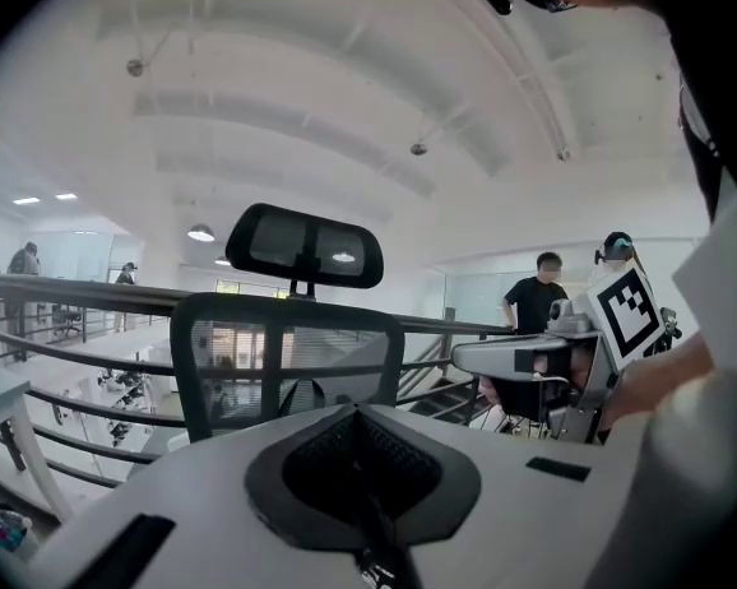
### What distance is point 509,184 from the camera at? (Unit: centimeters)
262.9

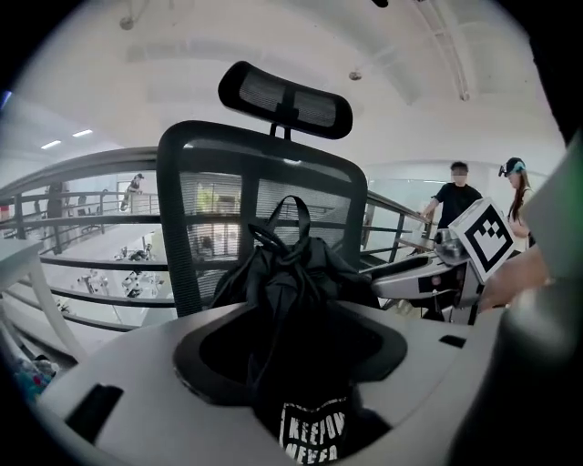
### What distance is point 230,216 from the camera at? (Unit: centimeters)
27.8

